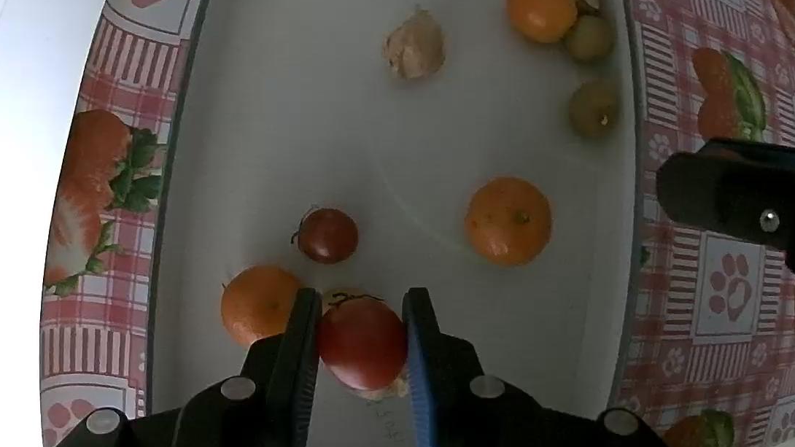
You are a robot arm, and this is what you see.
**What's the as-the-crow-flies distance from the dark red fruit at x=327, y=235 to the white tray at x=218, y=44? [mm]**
My estimate is 105 mm.

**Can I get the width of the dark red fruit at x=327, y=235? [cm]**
It measures about 2.6 cm.

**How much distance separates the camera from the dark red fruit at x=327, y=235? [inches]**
7.1 in.

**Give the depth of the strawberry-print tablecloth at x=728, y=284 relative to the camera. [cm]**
About 20.7 cm.

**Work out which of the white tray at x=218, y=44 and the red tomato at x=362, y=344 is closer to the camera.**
The red tomato, I think.

